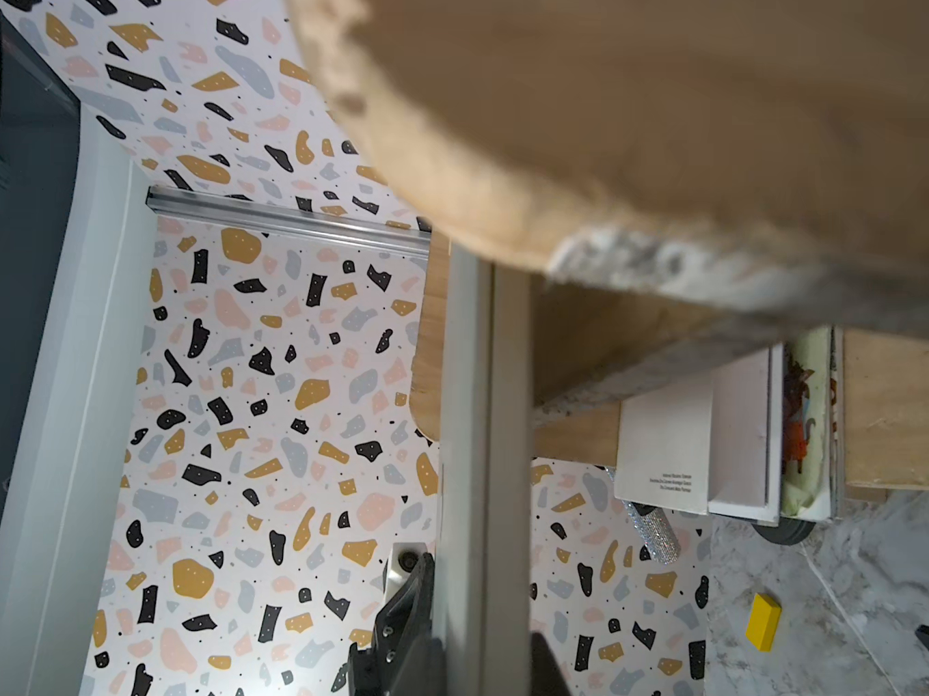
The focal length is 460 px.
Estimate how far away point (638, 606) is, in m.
0.768
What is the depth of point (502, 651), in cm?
6.3
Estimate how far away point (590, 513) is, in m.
0.782
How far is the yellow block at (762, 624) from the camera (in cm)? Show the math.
Actual size ≈ 6.4 cm
Edges: (756, 646), (770, 597)
Apparent size = √((770 − 756)² + (646 − 597)²) = 51 px
Depth = focal length × actual size ÷ apparent size = 460 × 6.4 ÷ 51 = 57.7 cm
